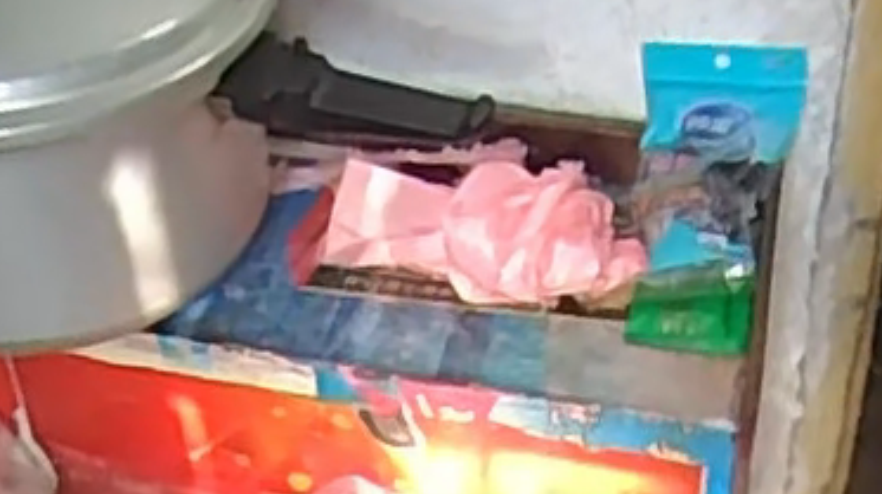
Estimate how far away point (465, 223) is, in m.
0.825
